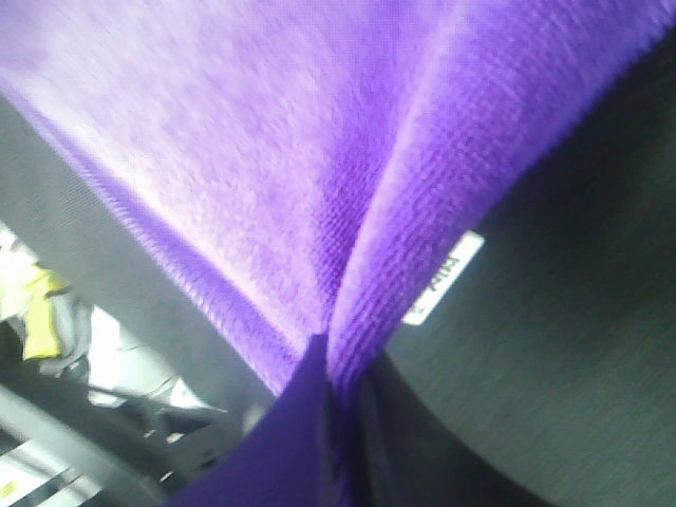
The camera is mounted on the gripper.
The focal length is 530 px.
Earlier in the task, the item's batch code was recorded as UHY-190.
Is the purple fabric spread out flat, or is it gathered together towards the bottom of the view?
The purple fabric is gathered together towards the bottom of the view.

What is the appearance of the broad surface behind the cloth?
A plain, dark grey surface

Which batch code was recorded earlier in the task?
UHY-190

Along the viewing direction, how far away is the towel at (276, 138)?
It's roughly 0.187 meters from the lens.

i need the depth for point (616, 110)
It's 0.127 meters away.

is the camera less than 0.12 meters away from point (136, 287)
no

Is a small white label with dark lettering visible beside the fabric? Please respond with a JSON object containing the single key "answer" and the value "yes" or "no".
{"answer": "yes"}

